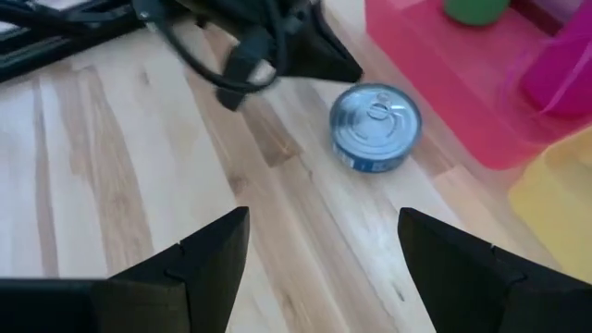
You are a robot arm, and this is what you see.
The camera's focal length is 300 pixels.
nearer item, the surface at x=186, y=151 vs the surface at x=223, y=52:
the surface at x=186, y=151
the surface at x=447, y=147 camera depth:
0.300m
distance from camera to the surface at x=486, y=92:
0.323m
measured depth of the surface at x=342, y=312:
0.247m
